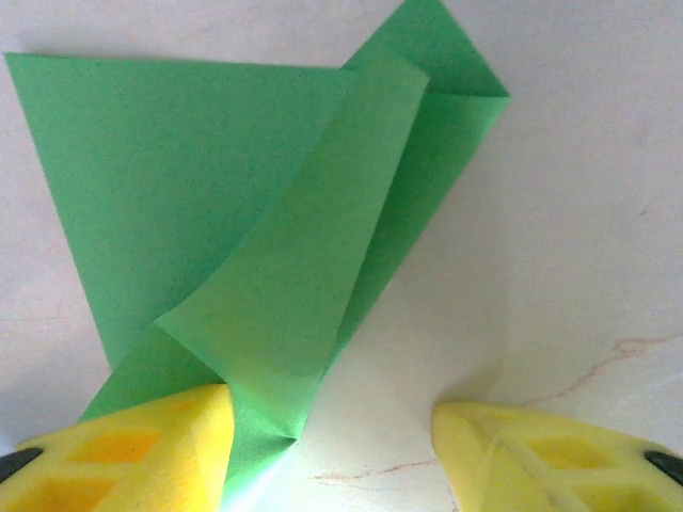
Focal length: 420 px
camera depth of the paper located at 203,181: 7.0 cm
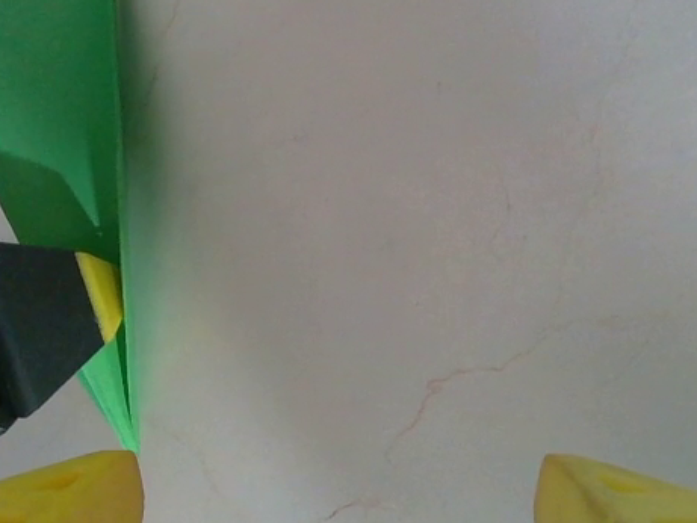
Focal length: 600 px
camera depth of the paper plane located at 40,74: 24.9 cm
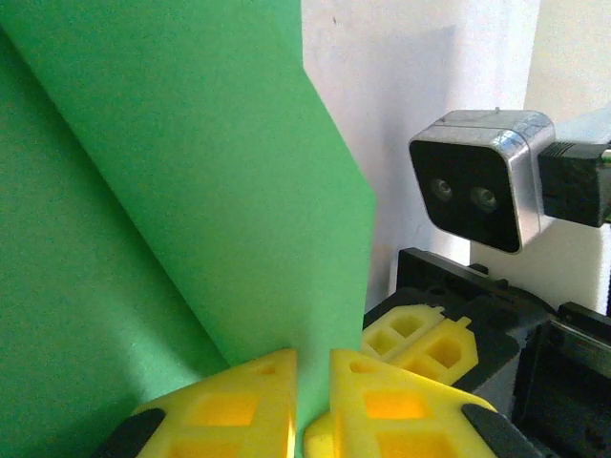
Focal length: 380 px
camera depth of the paper located at 192,191: 6.5 cm
